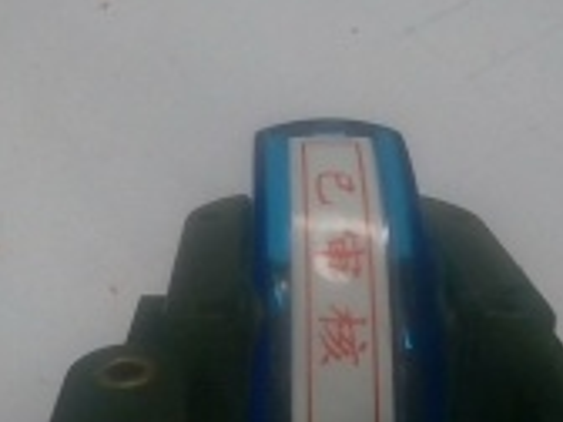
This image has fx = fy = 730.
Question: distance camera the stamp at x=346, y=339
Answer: I'd estimate 0.087 meters.

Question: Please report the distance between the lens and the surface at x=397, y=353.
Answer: Its depth is about 0.086 meters.

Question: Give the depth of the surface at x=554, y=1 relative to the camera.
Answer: About 0.289 meters.

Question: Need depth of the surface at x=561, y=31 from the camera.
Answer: It's about 0.278 meters away.

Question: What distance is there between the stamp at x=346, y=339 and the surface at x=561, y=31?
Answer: I'd say 0.230 meters.

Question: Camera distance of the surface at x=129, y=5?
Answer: Maybe 0.270 meters.

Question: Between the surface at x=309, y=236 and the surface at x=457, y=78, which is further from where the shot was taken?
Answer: The surface at x=457, y=78, I'd say.

